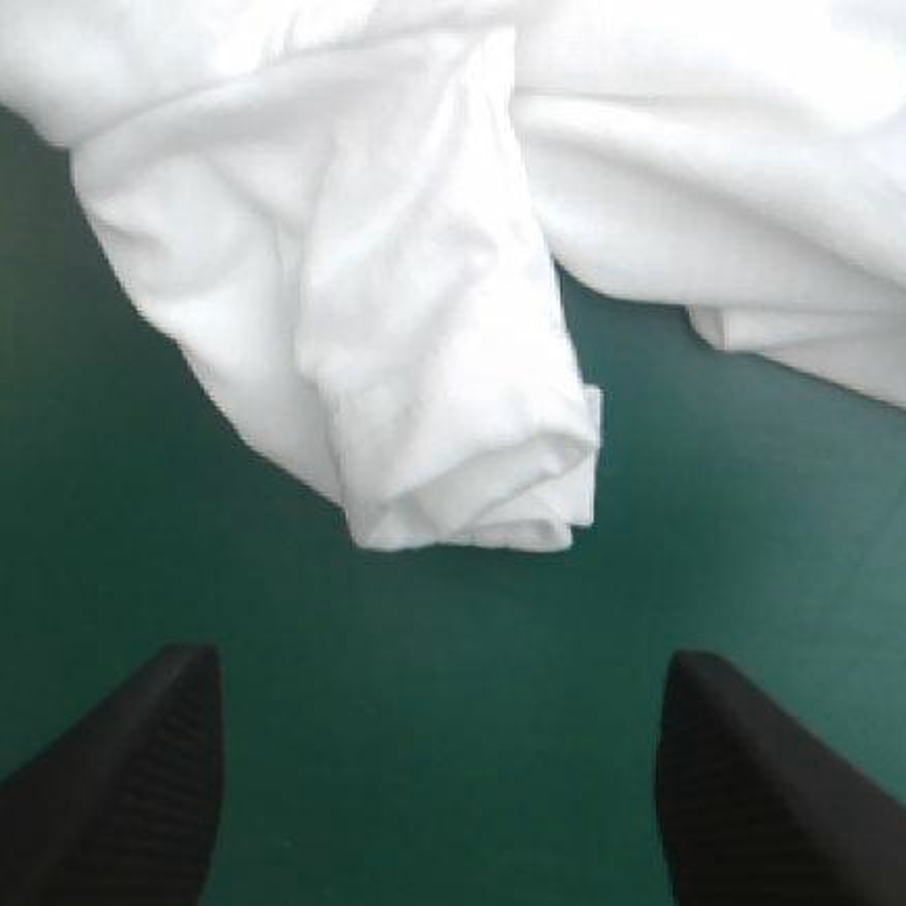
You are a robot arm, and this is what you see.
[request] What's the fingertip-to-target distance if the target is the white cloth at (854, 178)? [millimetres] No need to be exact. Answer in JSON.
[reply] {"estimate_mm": 99}
